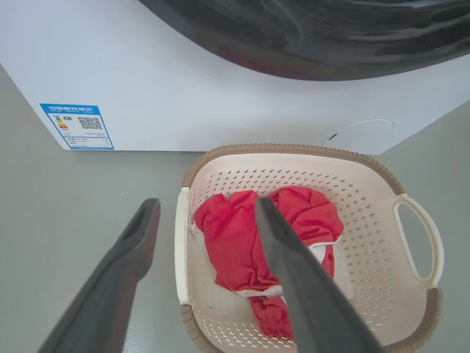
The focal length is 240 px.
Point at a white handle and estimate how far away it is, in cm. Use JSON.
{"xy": [183, 197], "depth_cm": 26.8}
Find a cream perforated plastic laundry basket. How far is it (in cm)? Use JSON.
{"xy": [396, 300], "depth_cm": 28.9}
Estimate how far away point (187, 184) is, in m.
0.28
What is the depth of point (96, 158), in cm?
40.7
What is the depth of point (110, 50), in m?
0.22
